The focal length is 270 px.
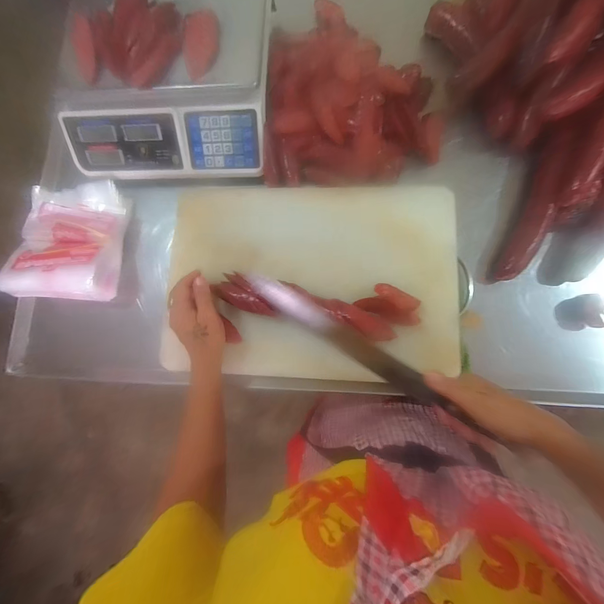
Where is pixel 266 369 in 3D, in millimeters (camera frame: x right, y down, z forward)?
(-53, 99, 394)

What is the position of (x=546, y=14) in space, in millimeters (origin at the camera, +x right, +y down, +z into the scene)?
(331, -389, 361)

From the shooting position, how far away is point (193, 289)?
36.1 centimetres

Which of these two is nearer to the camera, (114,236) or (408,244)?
(408,244)

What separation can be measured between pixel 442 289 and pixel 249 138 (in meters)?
0.38

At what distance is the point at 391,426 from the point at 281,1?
1.44m

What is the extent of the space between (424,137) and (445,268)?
219 millimetres

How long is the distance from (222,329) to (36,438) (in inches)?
68.34

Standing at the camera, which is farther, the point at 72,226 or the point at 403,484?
the point at 72,226

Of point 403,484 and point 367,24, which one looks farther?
point 367,24

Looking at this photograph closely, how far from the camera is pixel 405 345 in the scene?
0.36 metres

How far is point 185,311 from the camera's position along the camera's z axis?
13.92 inches

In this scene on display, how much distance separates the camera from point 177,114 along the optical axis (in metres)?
0.42

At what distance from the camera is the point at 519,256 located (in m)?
0.39

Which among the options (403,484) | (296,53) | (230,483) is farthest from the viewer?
(230,483)

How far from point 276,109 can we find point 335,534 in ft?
1.73

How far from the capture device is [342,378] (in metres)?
0.38

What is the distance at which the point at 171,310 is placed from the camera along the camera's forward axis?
363 mm

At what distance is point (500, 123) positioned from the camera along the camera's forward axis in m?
0.42

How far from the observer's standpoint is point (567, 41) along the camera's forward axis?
35.9 centimetres

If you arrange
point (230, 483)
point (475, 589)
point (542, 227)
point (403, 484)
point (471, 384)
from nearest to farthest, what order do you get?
point (475, 589), point (403, 484), point (471, 384), point (542, 227), point (230, 483)

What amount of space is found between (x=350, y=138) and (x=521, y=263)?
31.4cm

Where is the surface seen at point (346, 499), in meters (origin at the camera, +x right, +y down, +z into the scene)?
(0.035, 0.155, 0.209)
